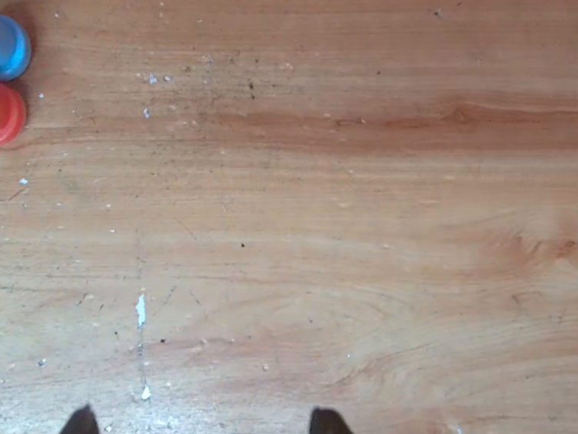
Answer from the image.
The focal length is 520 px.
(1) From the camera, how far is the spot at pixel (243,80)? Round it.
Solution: 0.23 meters, roughly.
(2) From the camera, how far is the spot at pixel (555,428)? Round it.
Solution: 0.26 meters, roughly.
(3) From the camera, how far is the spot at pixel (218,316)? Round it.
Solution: 0.24 meters, roughly.
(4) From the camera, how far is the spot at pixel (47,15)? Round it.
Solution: 0.21 meters, roughly.
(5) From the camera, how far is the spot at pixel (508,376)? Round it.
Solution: 0.26 meters, roughly.
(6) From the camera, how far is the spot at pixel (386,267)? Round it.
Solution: 0.25 meters, roughly.
